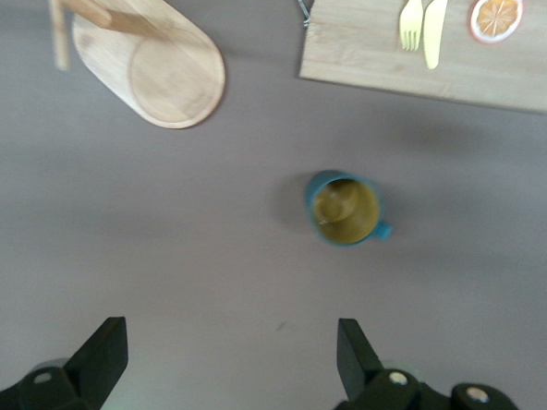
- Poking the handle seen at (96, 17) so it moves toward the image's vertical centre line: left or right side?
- left
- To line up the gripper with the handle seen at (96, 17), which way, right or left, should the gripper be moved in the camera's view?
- left
